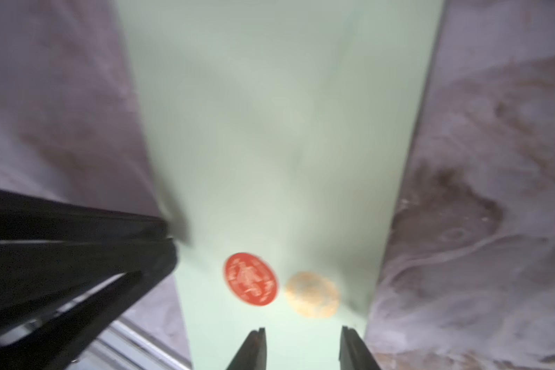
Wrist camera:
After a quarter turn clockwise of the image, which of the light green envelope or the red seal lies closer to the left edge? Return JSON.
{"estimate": "the red seal"}
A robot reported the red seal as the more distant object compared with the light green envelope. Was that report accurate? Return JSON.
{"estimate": "yes"}
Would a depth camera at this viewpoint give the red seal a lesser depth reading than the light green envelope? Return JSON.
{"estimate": "no"}
